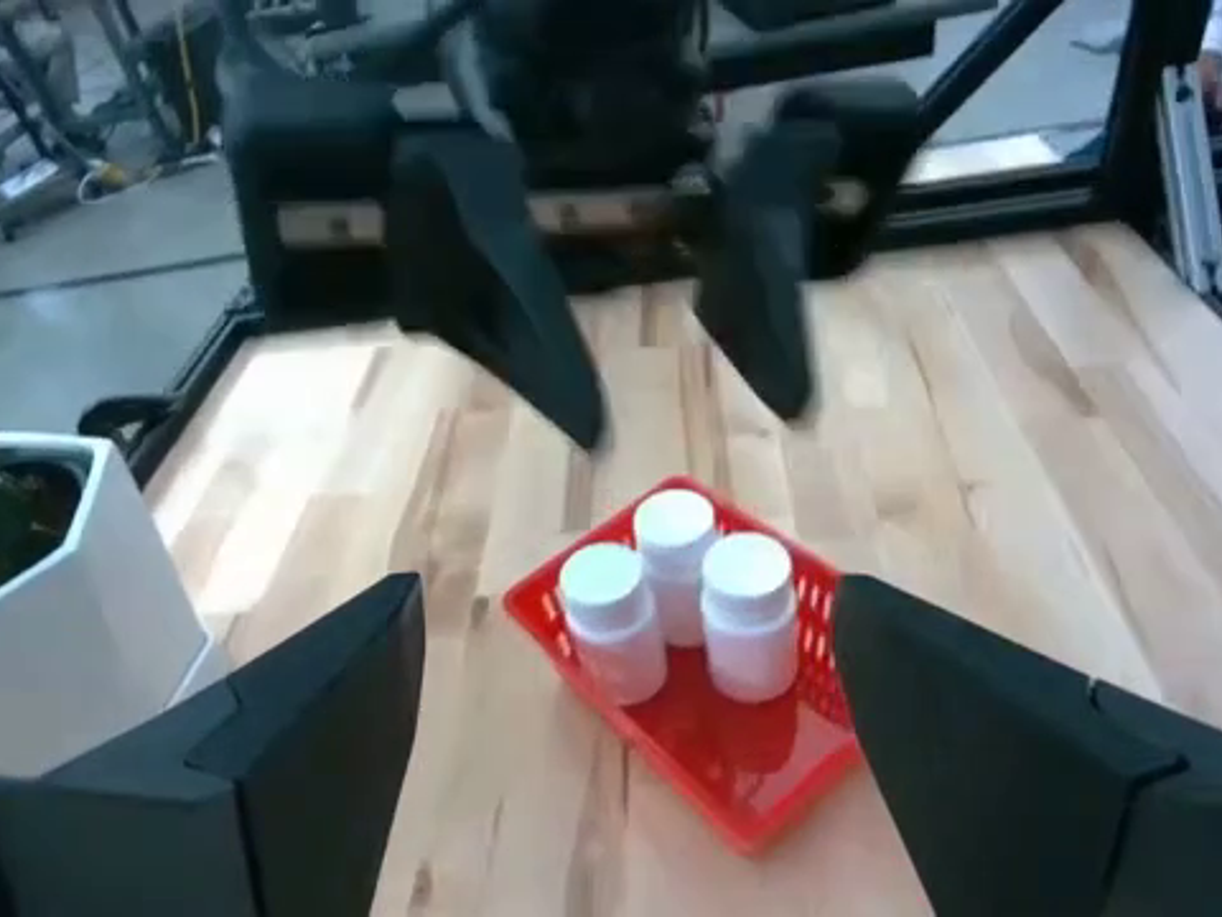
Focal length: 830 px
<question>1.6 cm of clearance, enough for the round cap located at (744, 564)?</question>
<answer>No</answer>
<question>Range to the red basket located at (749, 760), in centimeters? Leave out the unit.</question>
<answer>36.3</answer>
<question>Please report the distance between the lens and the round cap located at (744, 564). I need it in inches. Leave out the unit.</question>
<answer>14.0</answer>
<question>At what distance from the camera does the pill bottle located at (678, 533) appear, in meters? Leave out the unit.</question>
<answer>0.374</answer>
